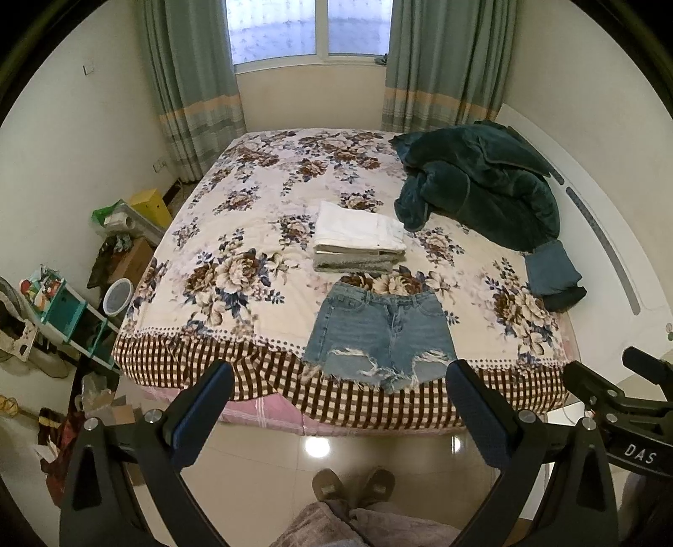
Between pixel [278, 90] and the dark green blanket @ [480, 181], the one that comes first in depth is the dark green blanket @ [480, 181].
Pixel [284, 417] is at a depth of 25.4 in.
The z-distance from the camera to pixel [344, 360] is 27.8 in.
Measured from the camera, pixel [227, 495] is 31.4 in away.
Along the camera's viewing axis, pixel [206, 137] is 69.1 in out.
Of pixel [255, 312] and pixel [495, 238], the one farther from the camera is pixel [495, 238].
